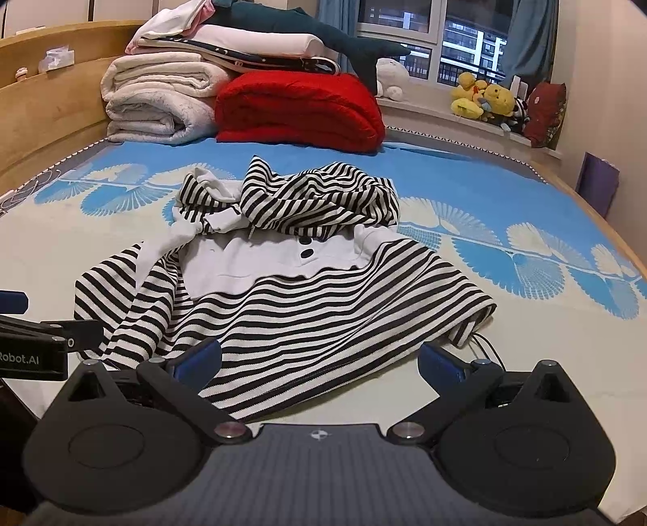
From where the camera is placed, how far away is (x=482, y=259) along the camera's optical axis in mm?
495

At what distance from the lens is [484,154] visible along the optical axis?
1.210 meters

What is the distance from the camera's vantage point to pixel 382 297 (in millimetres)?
404

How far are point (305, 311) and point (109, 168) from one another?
34.24 inches

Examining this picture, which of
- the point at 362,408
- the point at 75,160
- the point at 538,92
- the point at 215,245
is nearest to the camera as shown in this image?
the point at 362,408

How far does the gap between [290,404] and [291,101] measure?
890 mm

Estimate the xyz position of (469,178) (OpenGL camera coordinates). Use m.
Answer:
(0.475, 0.303, -0.858)

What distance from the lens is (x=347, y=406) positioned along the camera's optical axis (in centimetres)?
29.5

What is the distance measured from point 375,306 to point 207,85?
995 mm

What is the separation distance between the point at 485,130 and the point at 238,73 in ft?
3.920

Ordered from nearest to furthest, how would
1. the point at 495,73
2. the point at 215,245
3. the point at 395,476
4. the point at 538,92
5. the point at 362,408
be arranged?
the point at 395,476 < the point at 362,408 < the point at 215,245 < the point at 538,92 < the point at 495,73

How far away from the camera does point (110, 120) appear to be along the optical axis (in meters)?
1.003

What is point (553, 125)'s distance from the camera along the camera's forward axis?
45.51 inches

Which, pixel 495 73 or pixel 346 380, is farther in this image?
pixel 495 73

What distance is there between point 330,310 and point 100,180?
808mm

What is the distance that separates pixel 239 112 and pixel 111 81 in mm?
699

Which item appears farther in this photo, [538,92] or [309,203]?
[538,92]

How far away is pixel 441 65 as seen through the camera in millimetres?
1789

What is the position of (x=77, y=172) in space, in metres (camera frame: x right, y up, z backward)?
(-0.841, 0.353, -0.778)

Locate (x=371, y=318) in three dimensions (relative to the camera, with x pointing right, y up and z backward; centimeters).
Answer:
(6.6, -5.5, -38.1)

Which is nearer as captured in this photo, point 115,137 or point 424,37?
point 115,137

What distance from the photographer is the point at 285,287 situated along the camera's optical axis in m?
0.419

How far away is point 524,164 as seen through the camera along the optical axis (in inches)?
48.37
